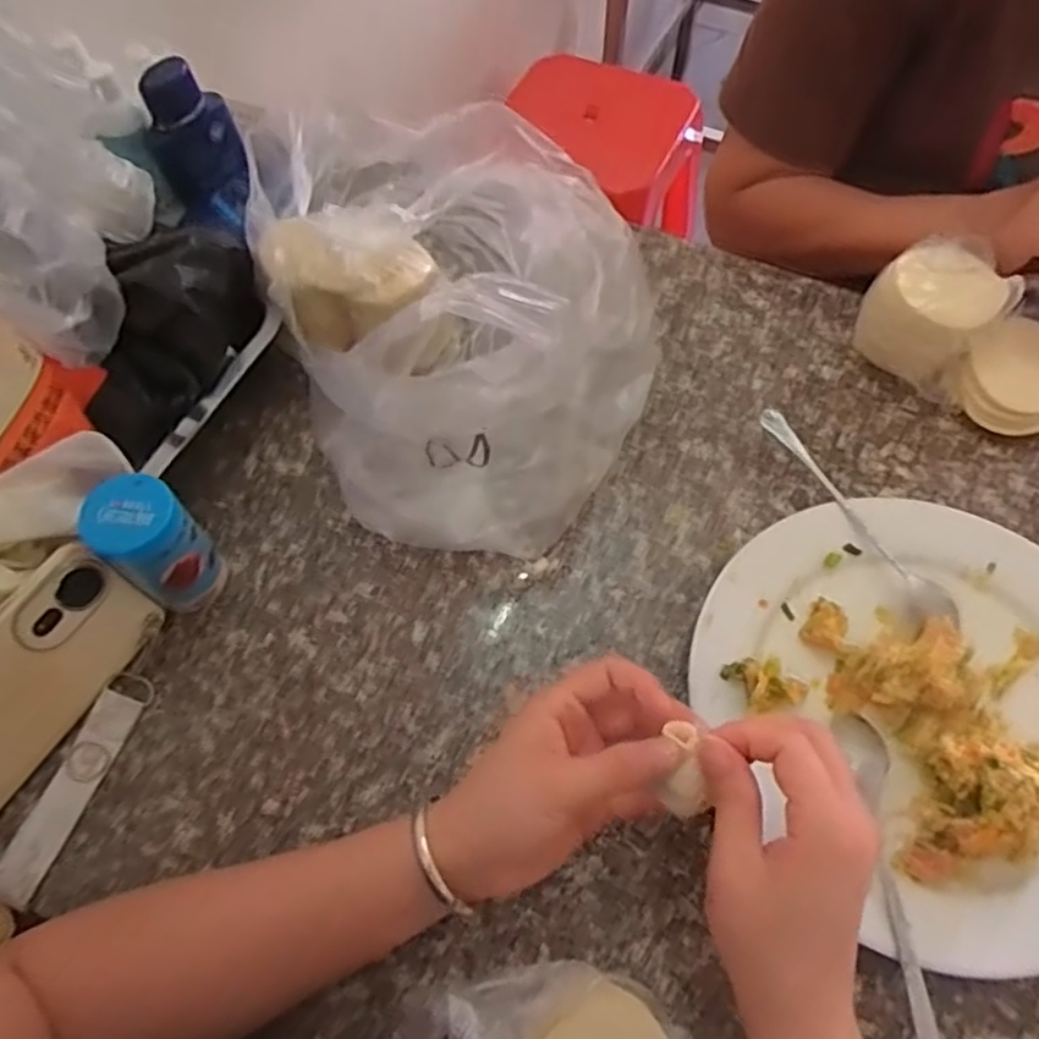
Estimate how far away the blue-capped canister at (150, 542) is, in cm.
45.6
